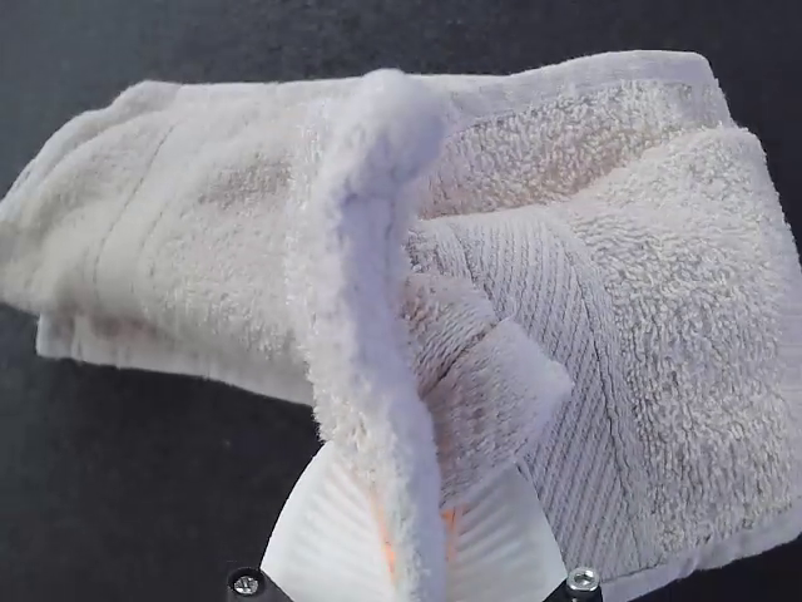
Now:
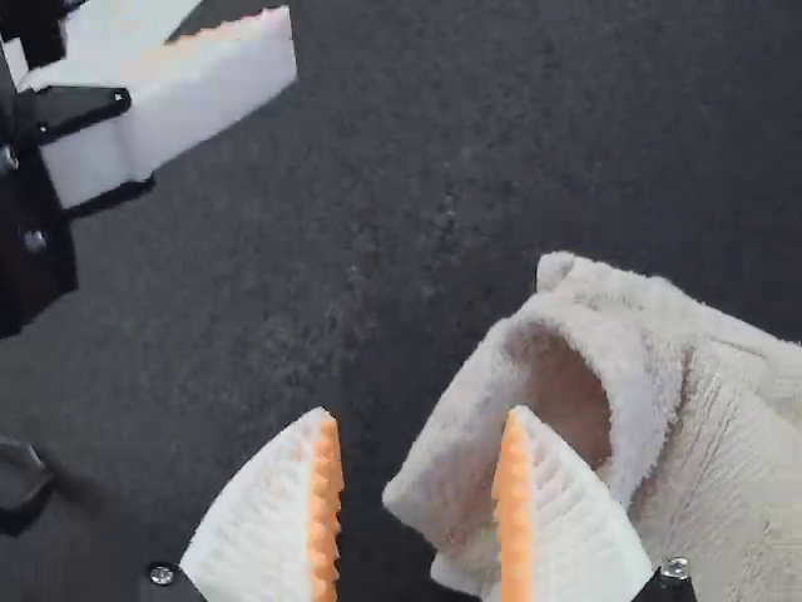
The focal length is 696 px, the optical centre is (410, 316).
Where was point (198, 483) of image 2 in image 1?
out of view
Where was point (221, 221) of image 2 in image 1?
out of view
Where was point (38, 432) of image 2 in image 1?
out of view
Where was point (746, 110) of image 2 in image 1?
out of view
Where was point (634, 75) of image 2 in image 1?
out of view
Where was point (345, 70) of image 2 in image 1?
out of view
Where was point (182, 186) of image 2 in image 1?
out of view
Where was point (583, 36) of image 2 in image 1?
out of view
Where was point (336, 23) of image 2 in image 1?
out of view
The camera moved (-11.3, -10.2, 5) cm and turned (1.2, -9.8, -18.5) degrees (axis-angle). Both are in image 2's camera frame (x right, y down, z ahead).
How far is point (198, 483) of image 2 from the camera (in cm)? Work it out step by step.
Same point in image 1: out of view, so can't triangulate
Depth by eye ≈ 27.2 cm
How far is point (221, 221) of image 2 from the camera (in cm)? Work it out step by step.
Same point in image 1: out of view, so can't triangulate
Depth by eye ≈ 31.6 cm
